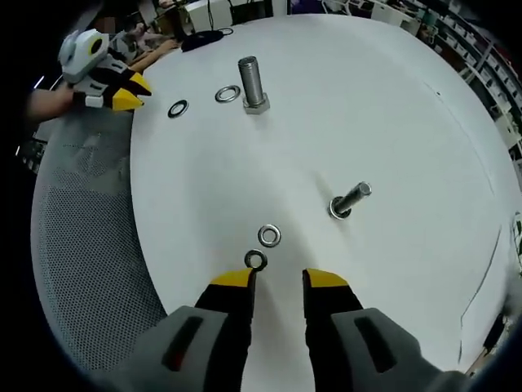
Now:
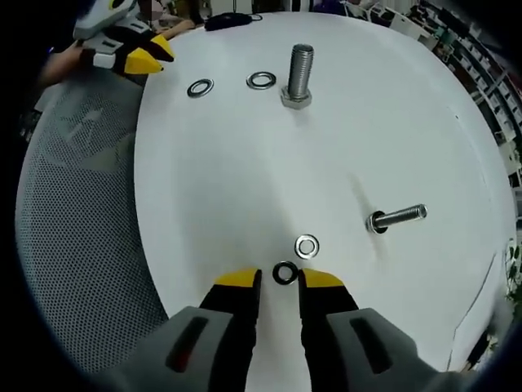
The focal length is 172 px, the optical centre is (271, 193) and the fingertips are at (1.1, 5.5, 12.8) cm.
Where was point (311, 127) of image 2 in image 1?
[271, 129]
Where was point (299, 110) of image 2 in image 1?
[259, 115]
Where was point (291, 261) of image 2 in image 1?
[259, 250]
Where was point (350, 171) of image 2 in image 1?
[308, 163]
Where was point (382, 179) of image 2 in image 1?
[344, 165]
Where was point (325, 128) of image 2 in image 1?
[284, 127]
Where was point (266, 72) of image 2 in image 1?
[232, 85]
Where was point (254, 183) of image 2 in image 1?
[223, 185]
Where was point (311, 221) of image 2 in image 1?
[272, 213]
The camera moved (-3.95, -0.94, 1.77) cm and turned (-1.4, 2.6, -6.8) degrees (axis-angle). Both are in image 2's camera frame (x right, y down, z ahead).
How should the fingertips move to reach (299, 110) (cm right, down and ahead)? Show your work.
In image 1: (259, 115)
Lens distortion: too large to triangulate
Depth ≈ 16.4 cm
Right of the camera ≈ 3.0 cm
Down from the camera ≈ -8.7 cm
From the fingertips = (right, down, depth) - fingertips = (3.0, -8.7, 16.4) - (1.1, 5.5, 12.8) = (1.9, -14.2, 3.6) cm
Between the fingers? no
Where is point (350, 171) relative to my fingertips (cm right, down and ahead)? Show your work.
In image 1: (308, 163)
Lens distortion: too large to triangulate
Depth ≈ 14.5 cm
Right of the camera ≈ 7.2 cm
Down from the camera ≈ -2.0 cm
From the fingertips = (right, down, depth) - fingertips = (7.2, -2.0, 14.5) - (1.1, 5.5, 12.8) = (6.1, -7.5, 1.7) cm
Between the fingers? no
